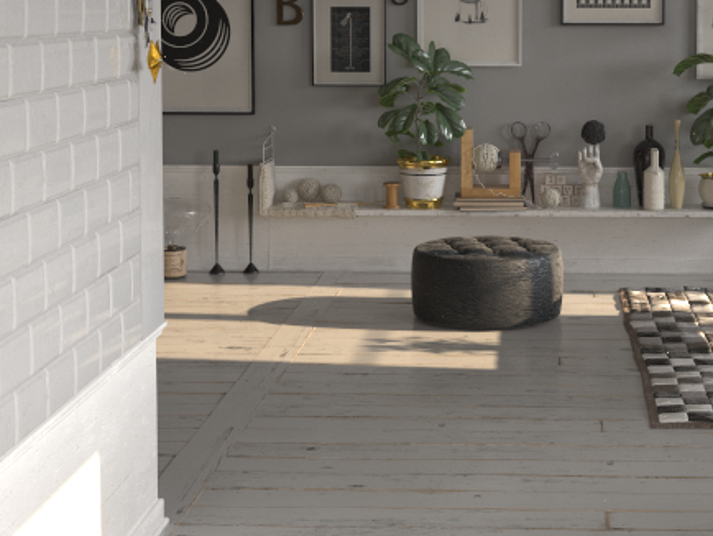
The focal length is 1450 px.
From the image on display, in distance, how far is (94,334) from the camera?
145 inches

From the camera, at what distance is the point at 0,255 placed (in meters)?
3.02

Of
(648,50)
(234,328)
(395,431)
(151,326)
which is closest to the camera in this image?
(151,326)

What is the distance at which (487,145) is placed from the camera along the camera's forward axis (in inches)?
311

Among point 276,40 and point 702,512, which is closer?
point 702,512

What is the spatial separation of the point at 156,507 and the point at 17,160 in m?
1.55

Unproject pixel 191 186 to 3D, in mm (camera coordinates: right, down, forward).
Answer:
(-932, -468, 8388)

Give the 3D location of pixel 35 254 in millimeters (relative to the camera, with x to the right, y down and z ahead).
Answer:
(-684, -36, 3219)

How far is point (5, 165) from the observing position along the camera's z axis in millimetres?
3026

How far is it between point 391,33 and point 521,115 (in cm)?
86

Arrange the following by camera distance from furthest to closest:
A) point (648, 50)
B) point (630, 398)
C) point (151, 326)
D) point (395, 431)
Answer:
1. point (648, 50)
2. point (630, 398)
3. point (395, 431)
4. point (151, 326)

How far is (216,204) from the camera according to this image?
8.25 meters

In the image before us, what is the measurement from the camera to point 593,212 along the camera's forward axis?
7.83 meters

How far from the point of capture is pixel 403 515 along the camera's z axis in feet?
14.6

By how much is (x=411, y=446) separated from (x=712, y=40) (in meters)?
3.76

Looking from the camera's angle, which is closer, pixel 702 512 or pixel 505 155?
pixel 702 512

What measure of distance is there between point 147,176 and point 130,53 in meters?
0.38

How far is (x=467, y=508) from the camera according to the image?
448 cm

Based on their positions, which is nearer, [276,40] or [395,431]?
[395,431]

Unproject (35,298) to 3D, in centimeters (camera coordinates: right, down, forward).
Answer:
(-68, 6, 323)

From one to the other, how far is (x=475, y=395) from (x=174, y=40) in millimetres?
3414

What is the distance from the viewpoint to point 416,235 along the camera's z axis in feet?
27.2

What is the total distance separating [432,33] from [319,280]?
4.92 ft
